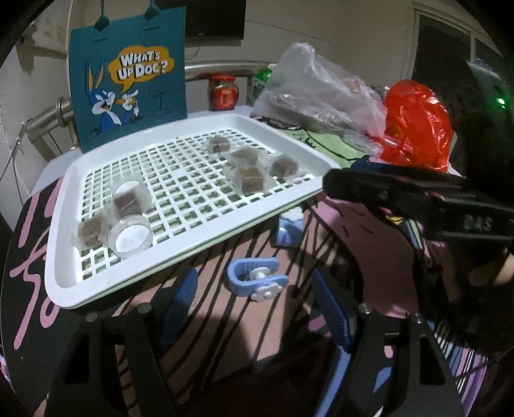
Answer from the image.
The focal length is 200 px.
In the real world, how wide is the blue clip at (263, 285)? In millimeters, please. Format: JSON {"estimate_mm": 42}
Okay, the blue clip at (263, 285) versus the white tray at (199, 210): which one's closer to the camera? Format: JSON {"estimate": "blue clip"}
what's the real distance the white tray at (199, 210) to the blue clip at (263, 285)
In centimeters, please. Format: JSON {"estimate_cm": 9.5}
